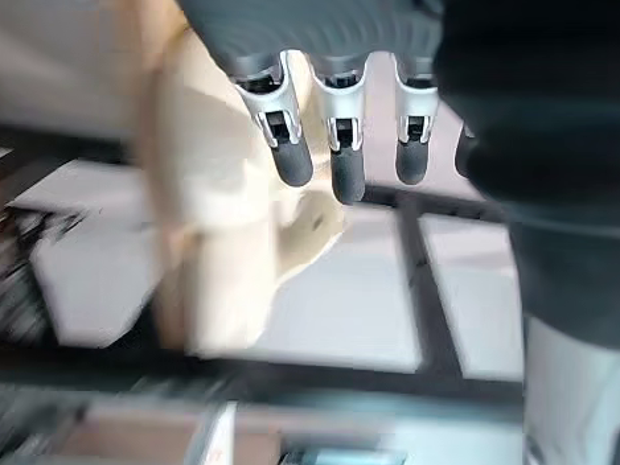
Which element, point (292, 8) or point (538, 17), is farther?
point (292, 8)

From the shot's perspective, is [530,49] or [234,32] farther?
[234,32]

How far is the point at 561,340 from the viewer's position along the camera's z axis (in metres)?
0.060

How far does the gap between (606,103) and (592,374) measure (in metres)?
0.044

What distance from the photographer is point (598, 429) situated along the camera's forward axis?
6.2cm

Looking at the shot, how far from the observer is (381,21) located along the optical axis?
0.063m

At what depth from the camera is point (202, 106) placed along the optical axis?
0.504ft

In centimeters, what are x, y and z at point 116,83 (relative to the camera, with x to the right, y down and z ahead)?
(-16.4, -12.8, 37.8)

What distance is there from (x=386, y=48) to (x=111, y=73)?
366mm

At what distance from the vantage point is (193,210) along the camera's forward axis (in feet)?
0.540

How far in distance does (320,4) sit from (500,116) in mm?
33

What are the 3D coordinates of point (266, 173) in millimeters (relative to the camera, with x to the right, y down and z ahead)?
(-18, -26, 180)

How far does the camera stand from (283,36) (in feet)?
0.236

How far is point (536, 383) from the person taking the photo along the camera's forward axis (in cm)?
7.1

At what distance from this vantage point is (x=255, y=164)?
0.172m

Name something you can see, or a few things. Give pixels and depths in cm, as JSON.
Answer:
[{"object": "cream slipper", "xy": [214, 202], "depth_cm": 16.7}]

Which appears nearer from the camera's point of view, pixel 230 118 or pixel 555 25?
pixel 555 25
